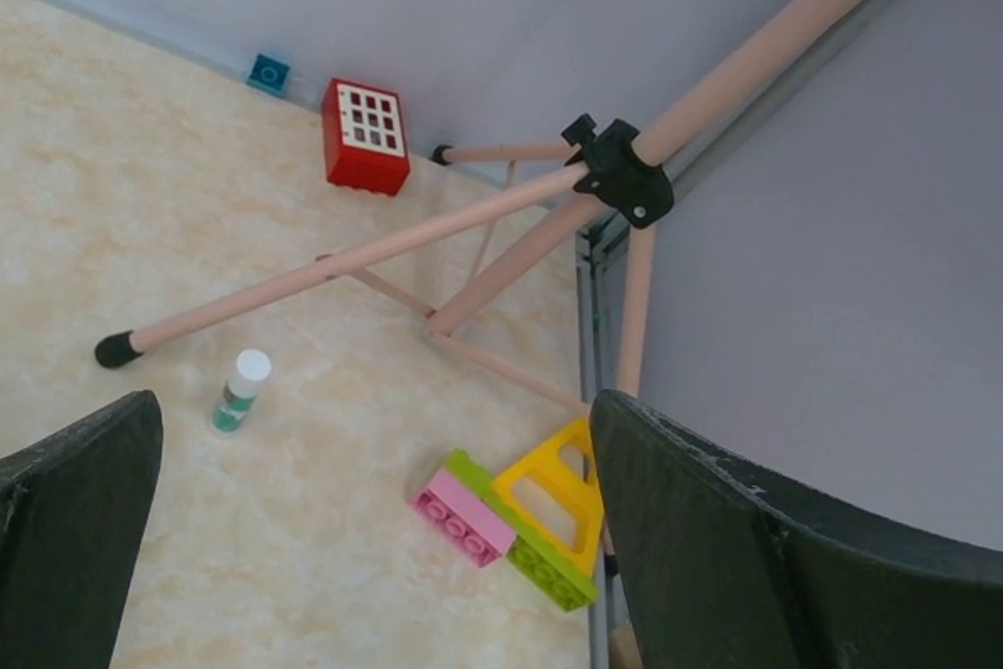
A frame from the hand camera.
Operator: Any idea how wide the red block at (366,150) is, in inches? Use a full sentence.
Robot: The estimated width of the red block at (366,150) is 2.7 inches.
Operator: Do you think the red block at (366,150) or the glue stick is closer to the camera? Use a full sentence.
Robot: In the depth comparison of the red block at (366,150) and the glue stick, the closer one is the glue stick.
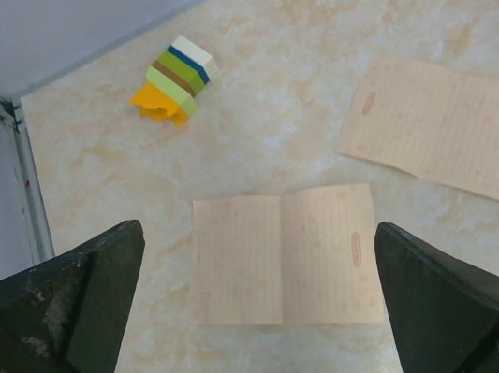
Operator: Any idea how wide the tan lined page at (236,283) is, in inches? Use a full sentence.
Robot: The estimated width of the tan lined page at (236,283) is 3.8 inches.
